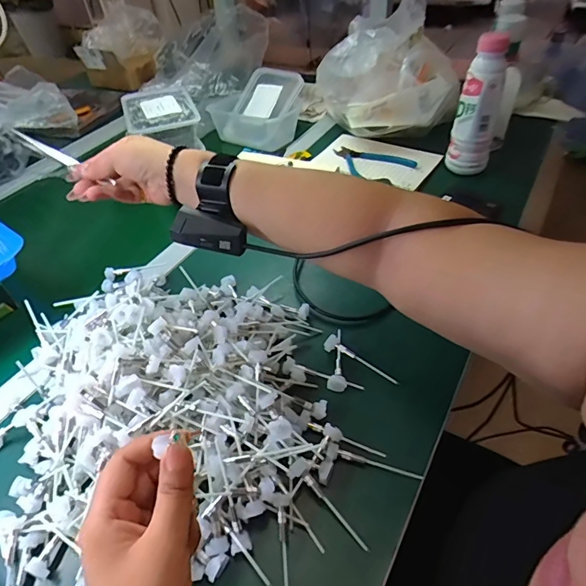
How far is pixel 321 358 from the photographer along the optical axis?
1.596 feet

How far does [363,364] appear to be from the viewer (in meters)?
0.464

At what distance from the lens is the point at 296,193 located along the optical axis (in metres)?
0.407

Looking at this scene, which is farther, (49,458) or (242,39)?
(242,39)

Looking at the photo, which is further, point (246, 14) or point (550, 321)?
point (246, 14)

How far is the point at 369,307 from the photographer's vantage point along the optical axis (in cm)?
51.4

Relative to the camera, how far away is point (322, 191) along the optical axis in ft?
1.332

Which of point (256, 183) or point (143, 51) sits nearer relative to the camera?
point (256, 183)

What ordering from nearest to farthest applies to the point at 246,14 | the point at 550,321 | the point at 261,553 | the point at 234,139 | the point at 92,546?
the point at 92,546 < the point at 550,321 < the point at 261,553 < the point at 234,139 < the point at 246,14

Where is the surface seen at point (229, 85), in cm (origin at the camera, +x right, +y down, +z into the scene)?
(-15.5, -50.8, 104.8)

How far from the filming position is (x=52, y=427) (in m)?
0.403

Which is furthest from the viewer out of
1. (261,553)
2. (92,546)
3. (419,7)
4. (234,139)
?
(234,139)

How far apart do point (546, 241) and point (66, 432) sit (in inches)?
17.27

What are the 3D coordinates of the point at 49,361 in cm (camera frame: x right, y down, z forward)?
(-26.9, 7.6, 47.5)

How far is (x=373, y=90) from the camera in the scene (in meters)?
0.856

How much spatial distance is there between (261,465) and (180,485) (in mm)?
119

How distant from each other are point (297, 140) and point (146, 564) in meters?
0.824

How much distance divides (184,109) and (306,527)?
0.664 meters

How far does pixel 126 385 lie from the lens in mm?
384

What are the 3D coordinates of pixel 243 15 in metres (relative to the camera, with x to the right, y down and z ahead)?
(-0.124, -0.703, 1.086)

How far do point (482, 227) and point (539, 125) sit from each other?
687mm

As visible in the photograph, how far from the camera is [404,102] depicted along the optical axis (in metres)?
0.750

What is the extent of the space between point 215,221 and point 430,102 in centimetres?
52.6
